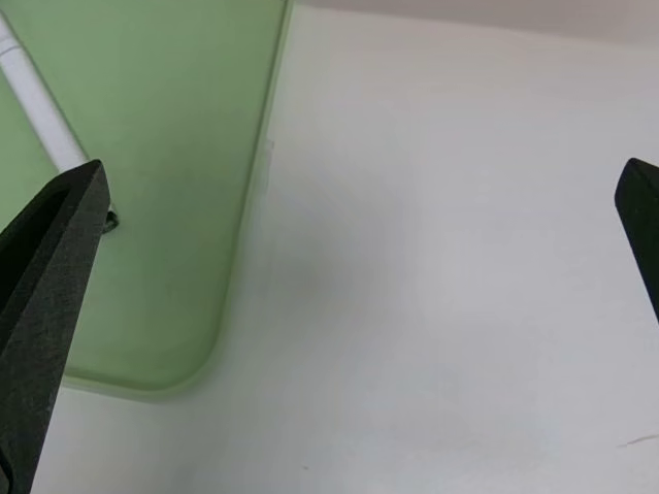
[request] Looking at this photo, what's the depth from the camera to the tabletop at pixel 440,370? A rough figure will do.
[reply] Roughly 0.32 m
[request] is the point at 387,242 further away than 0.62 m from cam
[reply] No
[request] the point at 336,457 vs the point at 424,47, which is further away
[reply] The point at 424,47
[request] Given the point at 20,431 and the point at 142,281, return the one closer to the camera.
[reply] The point at 20,431
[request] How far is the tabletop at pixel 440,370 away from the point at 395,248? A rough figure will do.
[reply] Roughly 0.06 m
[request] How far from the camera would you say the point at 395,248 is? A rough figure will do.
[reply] Roughly 0.34 m
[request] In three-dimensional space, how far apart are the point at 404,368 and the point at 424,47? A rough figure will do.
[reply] Roughly 0.17 m
